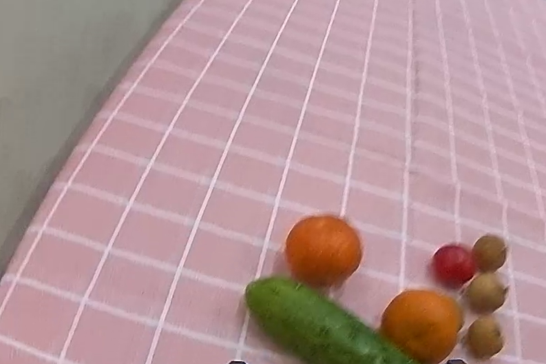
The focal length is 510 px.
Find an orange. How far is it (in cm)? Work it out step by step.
Location: (323, 251)
Endpoints: (284, 251), (361, 251)
Apparent size = 361 - 284 = 77 px
Physical size ~ 4.6 cm
Depth = focal length * physical size / apparent size = 510 * 4.6 / 77 = 30.5 cm
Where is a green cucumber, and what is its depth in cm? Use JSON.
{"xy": [342, 350], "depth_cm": 26.4}
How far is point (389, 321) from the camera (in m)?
0.292
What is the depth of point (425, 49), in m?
0.567
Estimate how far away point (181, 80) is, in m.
0.403
